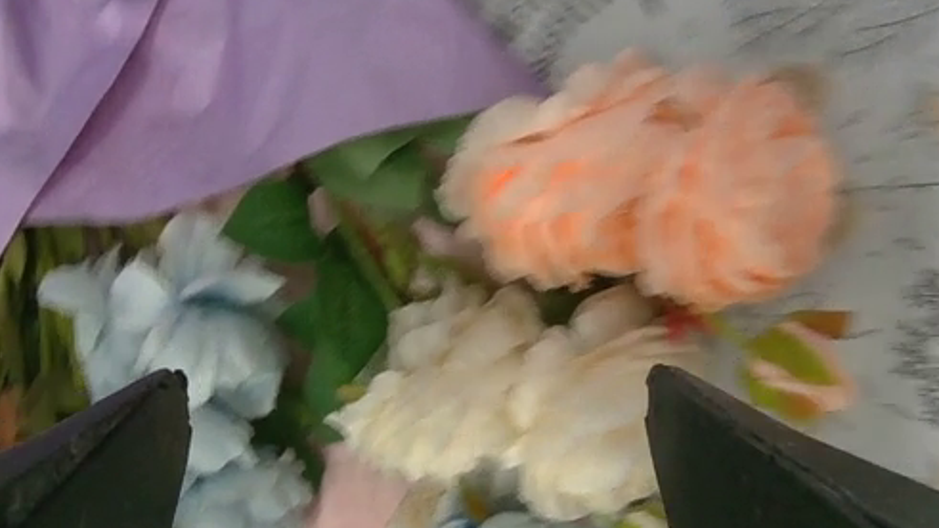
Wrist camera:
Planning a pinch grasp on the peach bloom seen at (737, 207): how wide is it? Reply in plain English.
Looks like 6.3 cm.

